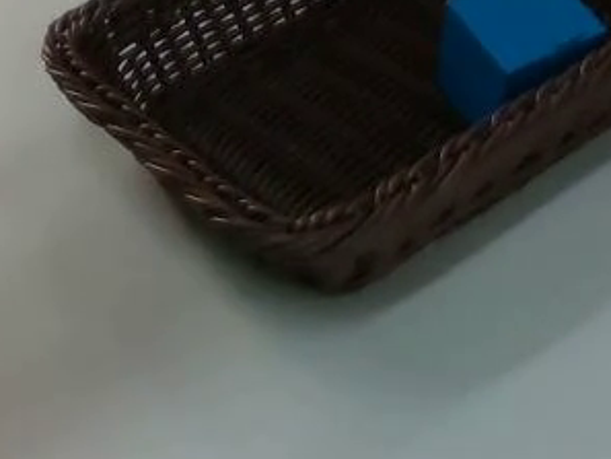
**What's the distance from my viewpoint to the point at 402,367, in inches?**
Looking through the camera, the point at 402,367 is about 19.1 inches away.

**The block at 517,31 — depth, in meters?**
Looking through the camera, the block at 517,31 is about 0.526 meters away.

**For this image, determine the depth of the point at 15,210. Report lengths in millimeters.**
The distance between the lens and the point at 15,210 is 555 millimeters.

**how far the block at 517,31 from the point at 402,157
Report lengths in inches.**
The block at 517,31 and the point at 402,157 are 2.9 inches apart.

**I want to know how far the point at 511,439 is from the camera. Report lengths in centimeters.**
Relative to the camera, the point at 511,439 sits at a depth of 46.1 centimeters.

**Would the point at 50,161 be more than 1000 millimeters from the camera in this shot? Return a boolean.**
false

